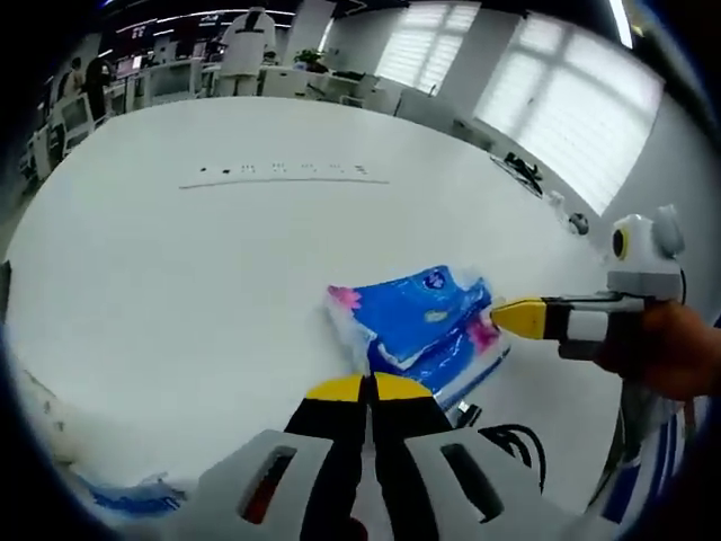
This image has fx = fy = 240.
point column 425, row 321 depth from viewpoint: 15.3 centimetres.
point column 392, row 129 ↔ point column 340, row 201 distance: 54.0 centimetres.
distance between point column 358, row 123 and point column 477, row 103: 249.5 centimetres.
